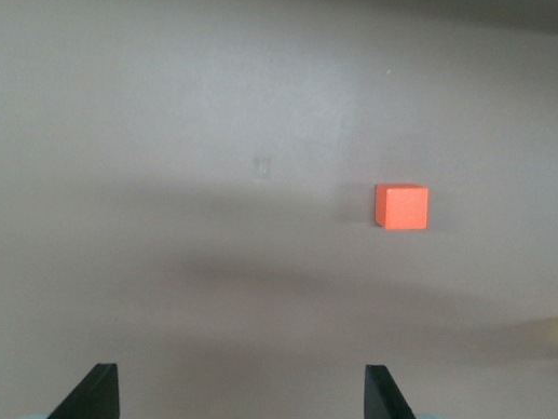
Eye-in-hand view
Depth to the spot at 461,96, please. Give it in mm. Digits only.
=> 530
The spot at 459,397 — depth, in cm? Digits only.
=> 59.9
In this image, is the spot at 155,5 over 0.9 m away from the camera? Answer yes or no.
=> No.
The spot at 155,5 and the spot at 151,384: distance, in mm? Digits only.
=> 496
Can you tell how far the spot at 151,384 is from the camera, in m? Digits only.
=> 0.576
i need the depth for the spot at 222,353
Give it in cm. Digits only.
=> 57.3
